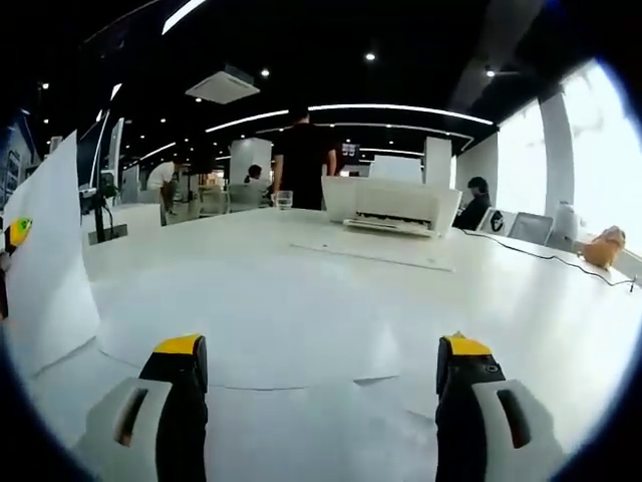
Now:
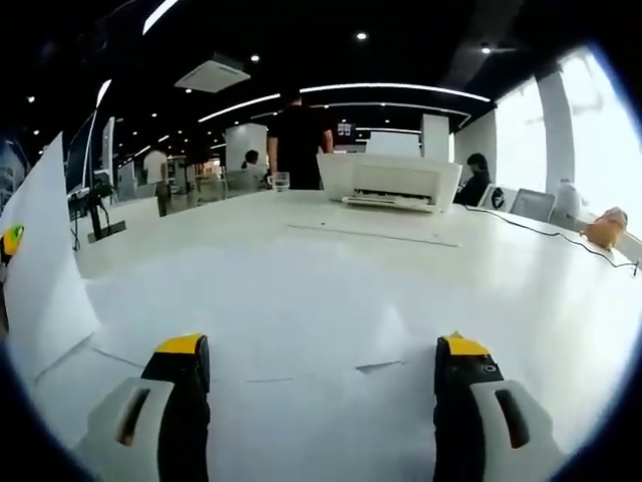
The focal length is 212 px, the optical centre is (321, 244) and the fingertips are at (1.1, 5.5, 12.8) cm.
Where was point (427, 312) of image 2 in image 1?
[422, 331]
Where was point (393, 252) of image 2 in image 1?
[391, 276]
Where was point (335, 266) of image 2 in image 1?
[335, 287]
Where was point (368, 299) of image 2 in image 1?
[366, 319]
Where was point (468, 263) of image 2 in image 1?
[465, 286]
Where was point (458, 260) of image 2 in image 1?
[455, 284]
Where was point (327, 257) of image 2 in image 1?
[326, 277]
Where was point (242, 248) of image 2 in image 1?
[245, 265]
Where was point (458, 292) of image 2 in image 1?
[452, 314]
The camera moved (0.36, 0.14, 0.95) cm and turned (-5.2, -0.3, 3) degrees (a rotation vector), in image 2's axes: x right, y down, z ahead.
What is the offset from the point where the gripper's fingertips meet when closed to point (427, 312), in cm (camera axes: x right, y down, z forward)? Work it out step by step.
Same point in image 1: (422, 331)
Lens distortion: too large to triangulate
Estimated depth ≈ 14.1 cm
Right of the camera ≈ 8.1 cm
Down from the camera ≈ 5.2 cm
Offset = (right, down, depth) − fingertips = (8.1, 5.2, 14.1) − (1.1, 5.5, 12.8) = (7.0, -0.3, 1.3) cm
Would the fingertips close on that exact spot? no
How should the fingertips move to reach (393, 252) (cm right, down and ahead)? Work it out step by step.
Same point in image 1: (391, 276)
Lens distortion: small
Without the rotation = (391, 276) rotated by (5.2, 0.3, -3) degrees = (393, 253)
Shift in y = 253 − 252 = 1 px, too small to triangulate
Estimated depth ≈ 25.8 cm
Right of the camera ≈ 9.2 cm
Down from the camera ≈ 1.1 cm
Offset = (right, down, depth) − fingertips = (9.2, 1.1, 25.8) − (1.1, 5.5, 12.8) = (8.1, -4.4, 13.0) cm
Would the fingertips close on that exact spot? no
